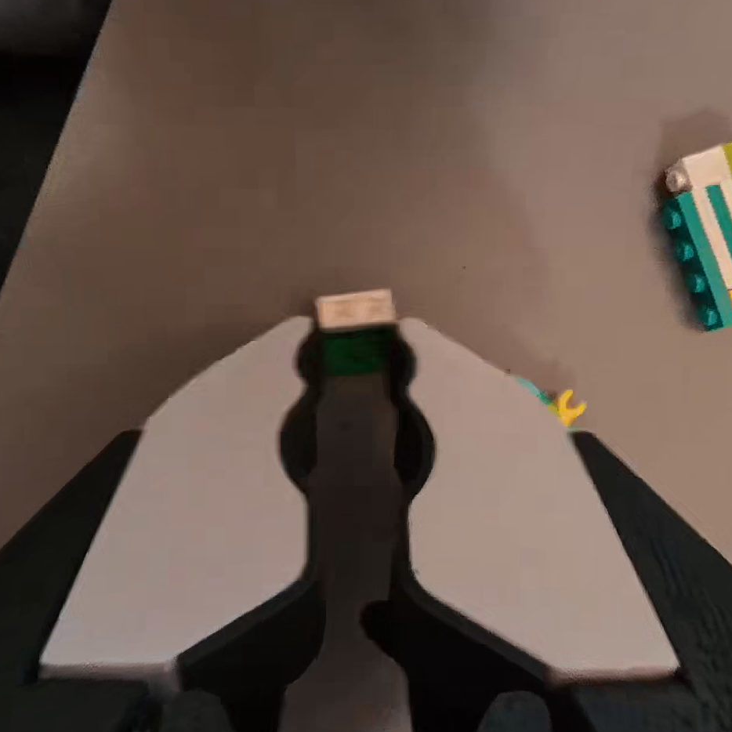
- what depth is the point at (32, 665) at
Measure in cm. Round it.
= 6
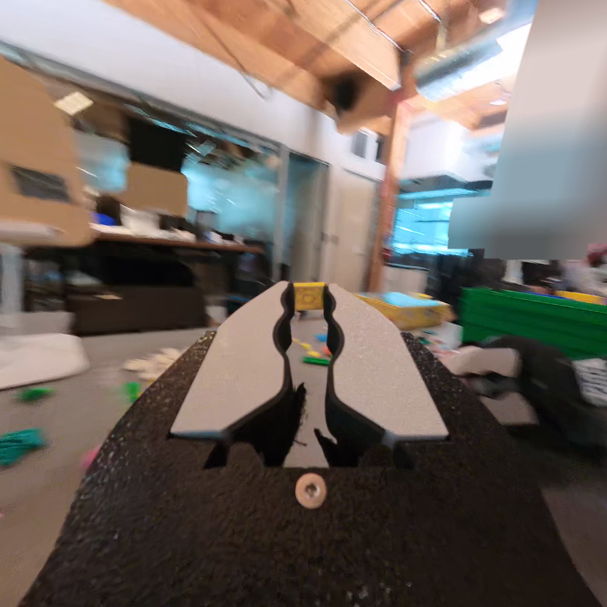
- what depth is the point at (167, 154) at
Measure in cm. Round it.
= 145
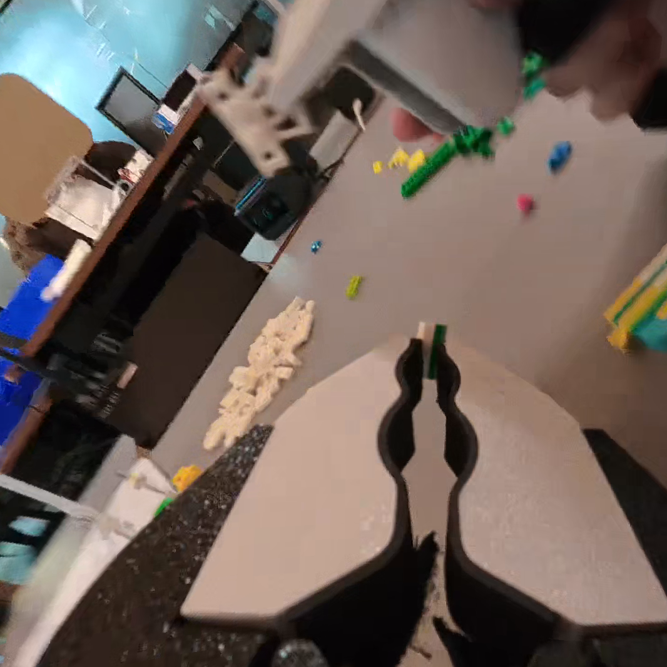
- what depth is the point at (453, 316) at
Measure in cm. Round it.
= 24
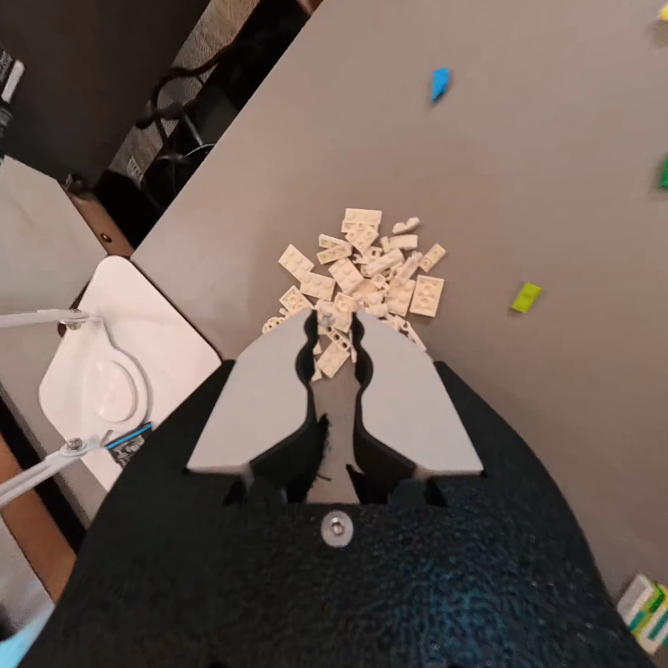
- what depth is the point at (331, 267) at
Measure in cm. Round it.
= 20
